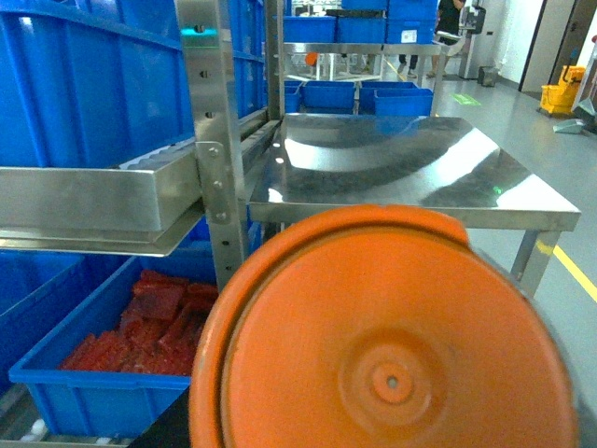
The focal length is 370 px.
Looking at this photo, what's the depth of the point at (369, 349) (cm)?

That's 10.2 centimeters.

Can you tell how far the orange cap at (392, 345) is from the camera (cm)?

I'd estimate 10.3 centimeters.

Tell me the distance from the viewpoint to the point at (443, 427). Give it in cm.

9.4 centimeters.

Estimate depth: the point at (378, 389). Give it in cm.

That's 9.8 centimeters.

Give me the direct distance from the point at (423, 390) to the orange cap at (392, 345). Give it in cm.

Looks like 1.3 centimeters.

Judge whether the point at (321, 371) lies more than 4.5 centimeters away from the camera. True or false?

True.

